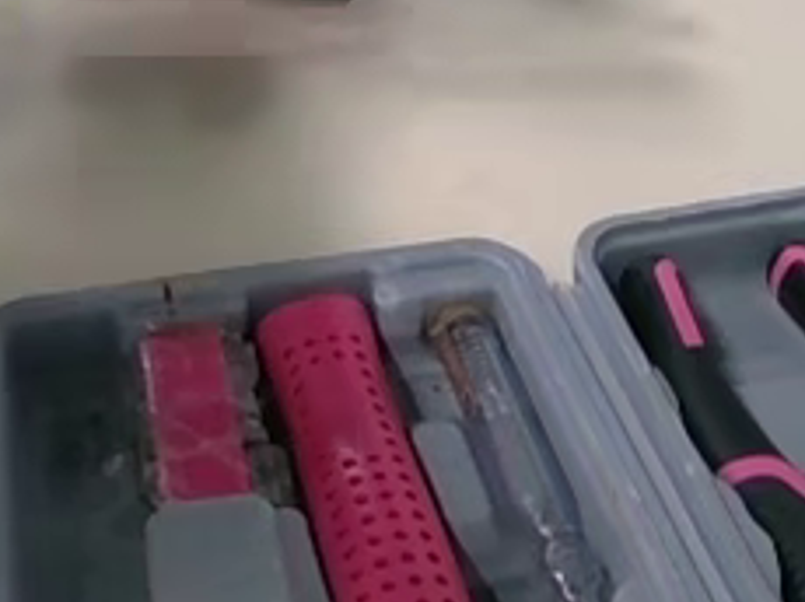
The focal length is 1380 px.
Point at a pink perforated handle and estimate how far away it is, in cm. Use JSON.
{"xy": [383, 537], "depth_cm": 23.4}
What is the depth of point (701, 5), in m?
0.407
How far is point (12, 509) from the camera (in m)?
0.241
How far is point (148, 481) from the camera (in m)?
0.246
